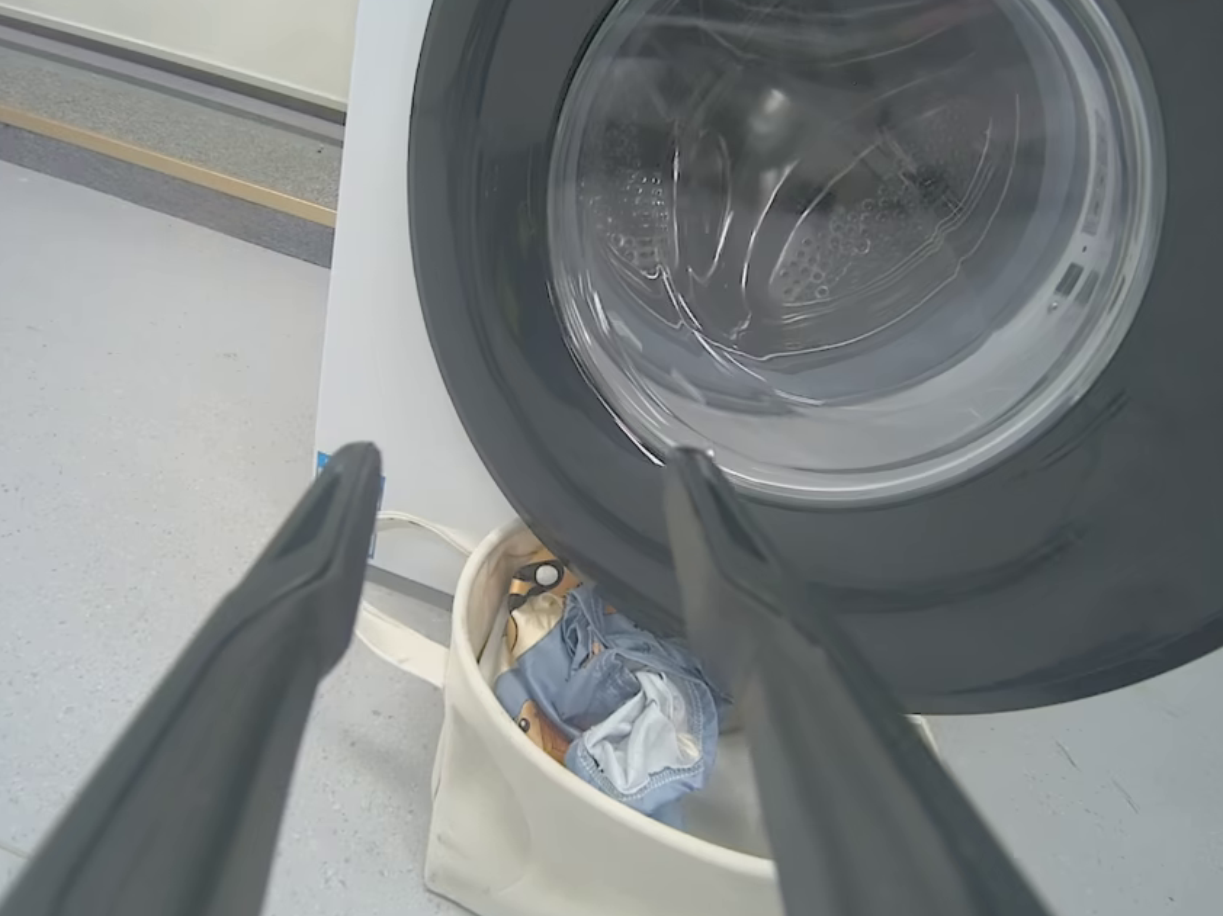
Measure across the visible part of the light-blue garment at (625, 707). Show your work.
Actual span ≈ 14.0 cm
Opposite edges: (535, 643), (711, 769)
Apparent span = √((711 − 535)² + (769 − 643)²) = 216 px
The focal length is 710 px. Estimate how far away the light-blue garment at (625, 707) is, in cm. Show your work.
Distance = focal length × actual span ÷ apparent span = 710 × 14.0 ÷ 216 = 46.0 cm
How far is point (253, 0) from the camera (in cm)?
139.5
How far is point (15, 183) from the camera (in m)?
1.339
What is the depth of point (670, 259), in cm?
51.1
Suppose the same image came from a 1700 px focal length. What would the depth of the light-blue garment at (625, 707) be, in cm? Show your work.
Distance = focal length × actual span ÷ apparent span = 1700 × 14.0 ÷ 216 = 110.2 cm
